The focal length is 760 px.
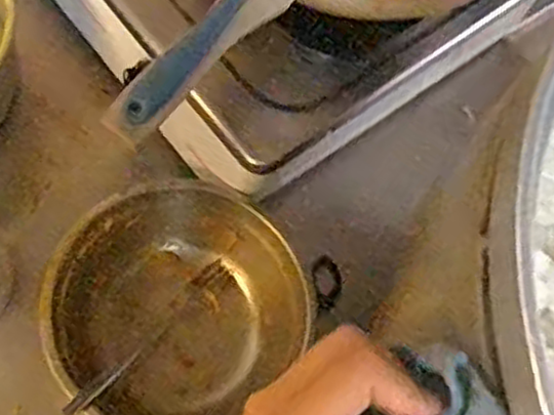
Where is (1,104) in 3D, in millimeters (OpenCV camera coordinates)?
(-251, -94, 660)

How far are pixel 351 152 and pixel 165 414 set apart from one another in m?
0.308

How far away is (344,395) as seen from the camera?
0.294 m

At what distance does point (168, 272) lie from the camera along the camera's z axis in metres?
0.656

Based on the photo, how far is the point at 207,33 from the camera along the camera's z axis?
1.622 feet

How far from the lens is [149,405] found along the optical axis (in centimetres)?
66.9

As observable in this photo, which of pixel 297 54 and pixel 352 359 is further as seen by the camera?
pixel 297 54

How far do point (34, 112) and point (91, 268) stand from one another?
16.8cm

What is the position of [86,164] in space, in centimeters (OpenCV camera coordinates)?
(-18.2, -4.1, 70.6)

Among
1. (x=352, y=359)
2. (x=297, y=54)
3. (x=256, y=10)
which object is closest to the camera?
(x=352, y=359)

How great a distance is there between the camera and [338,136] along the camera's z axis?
685 mm

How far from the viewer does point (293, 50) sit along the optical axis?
619 mm

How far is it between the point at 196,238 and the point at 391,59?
0.731 feet

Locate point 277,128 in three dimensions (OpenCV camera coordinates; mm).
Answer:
(-1, -68, 651)

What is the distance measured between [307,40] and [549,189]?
248 mm

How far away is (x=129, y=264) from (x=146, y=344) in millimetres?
75

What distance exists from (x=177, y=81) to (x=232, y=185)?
0.198 meters

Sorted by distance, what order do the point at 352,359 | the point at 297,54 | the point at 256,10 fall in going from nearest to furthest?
the point at 352,359
the point at 256,10
the point at 297,54

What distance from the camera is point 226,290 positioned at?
677 millimetres

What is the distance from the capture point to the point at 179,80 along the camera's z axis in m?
0.469

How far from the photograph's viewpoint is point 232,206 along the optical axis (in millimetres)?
662

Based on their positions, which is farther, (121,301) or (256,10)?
(121,301)

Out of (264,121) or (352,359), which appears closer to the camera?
(352,359)
